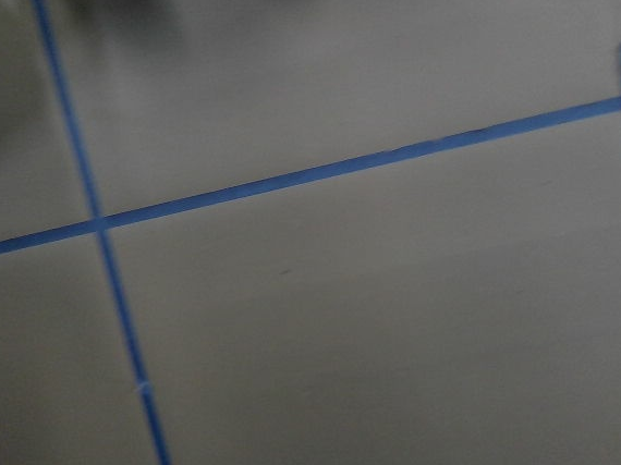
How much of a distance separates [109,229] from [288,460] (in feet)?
0.75

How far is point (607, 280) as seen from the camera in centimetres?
36.2

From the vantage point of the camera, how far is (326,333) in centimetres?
38.5

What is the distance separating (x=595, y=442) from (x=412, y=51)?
1.033 feet

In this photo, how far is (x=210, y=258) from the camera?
39.1 centimetres

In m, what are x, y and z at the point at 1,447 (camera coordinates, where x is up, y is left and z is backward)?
(-0.182, 0.261, -0.421)

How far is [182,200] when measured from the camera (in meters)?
0.39

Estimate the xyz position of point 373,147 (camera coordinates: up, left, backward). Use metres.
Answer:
(0.062, -0.046, -0.373)

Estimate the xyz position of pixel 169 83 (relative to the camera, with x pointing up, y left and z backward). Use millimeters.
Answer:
(113, 107, -386)

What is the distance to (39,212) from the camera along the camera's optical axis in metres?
0.40

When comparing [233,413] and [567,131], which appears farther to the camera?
[233,413]

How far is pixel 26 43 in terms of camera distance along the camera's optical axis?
0.40 m

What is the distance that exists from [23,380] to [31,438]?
5.0cm

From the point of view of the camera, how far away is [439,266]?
373mm

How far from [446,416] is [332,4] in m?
0.32

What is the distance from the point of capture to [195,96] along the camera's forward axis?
384 mm

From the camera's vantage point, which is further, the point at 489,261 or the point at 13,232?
the point at 13,232

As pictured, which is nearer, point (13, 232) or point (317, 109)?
point (317, 109)

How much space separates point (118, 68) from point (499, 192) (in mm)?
300

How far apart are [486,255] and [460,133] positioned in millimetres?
90

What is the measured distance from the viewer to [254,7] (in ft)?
1.23
